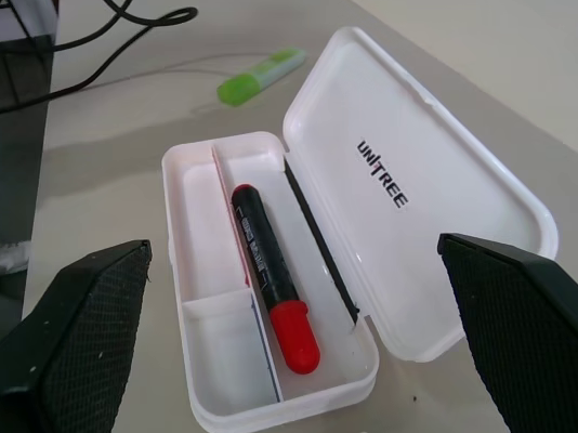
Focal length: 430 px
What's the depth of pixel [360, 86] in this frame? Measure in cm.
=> 25.0 cm
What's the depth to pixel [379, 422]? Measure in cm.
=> 19.2 cm
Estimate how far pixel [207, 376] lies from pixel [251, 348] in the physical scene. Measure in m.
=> 0.025 m
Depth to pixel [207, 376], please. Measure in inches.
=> 8.1 in
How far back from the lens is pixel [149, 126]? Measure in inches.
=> 13.9 in
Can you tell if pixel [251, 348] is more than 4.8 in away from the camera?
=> yes
